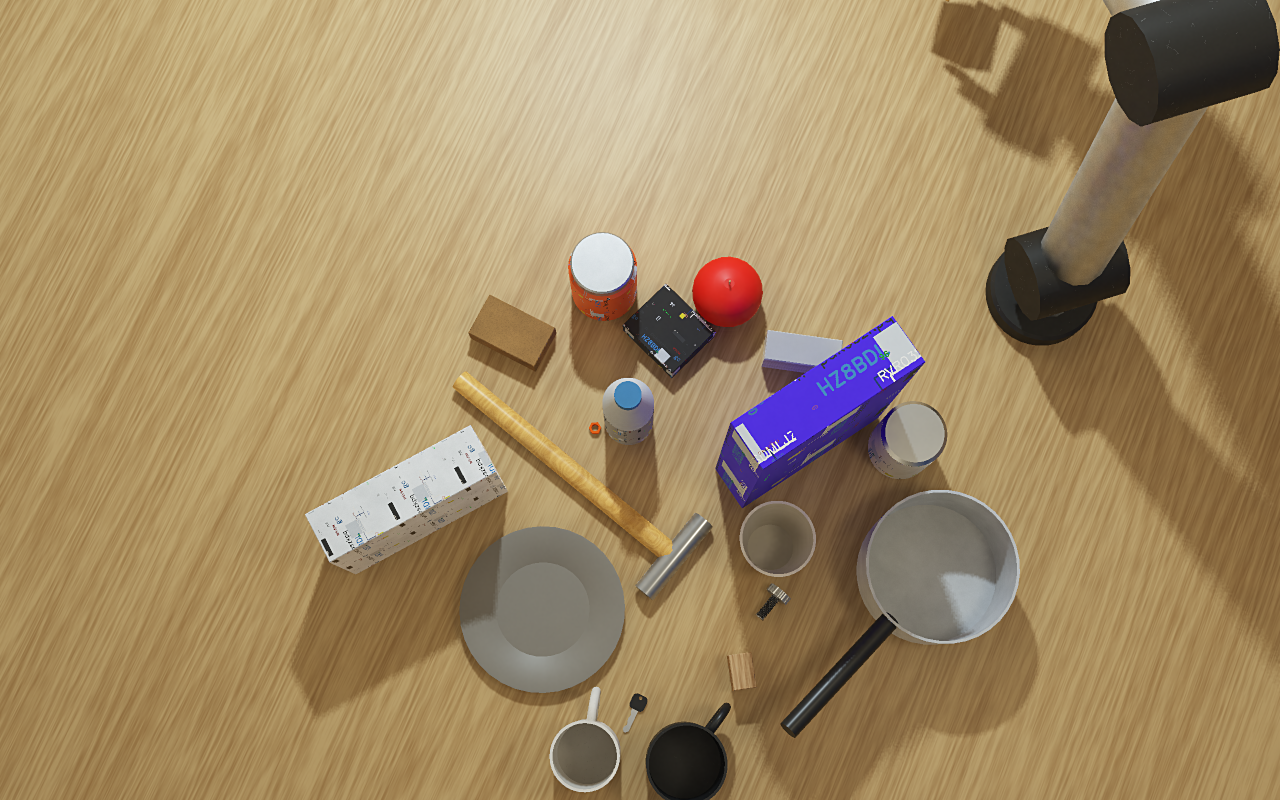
1. Depth estimate for the key at column 635, row 709, please. Give it in metres.
About 1.78 meters
2. Is the box at column 816, row 411 in front of the spot at pixel column 490, row 500, as seen from the camera? Reply YES or NO.
YES
3. Please tell me the depth of the spot at pixel column 1173, row 103 as seen from the camera. Give it in metres.
About 1.28 meters
4. Camera distance of the can at column 907, row 440? Give it in metres.
About 1.73 meters
5. 3 meters — is the pot at column 925, row 582 closer than that to the camera? Reply YES or NO.
YES
6. depth from camera for the spot at pixel column 492, row 611
Give it in metres.
About 1.80 meters
7. Which one is closer to the lens, the spot at pixel column 1233, row 115 or the spot at pixel column 853, row 368, in this image?
The spot at pixel column 853, row 368
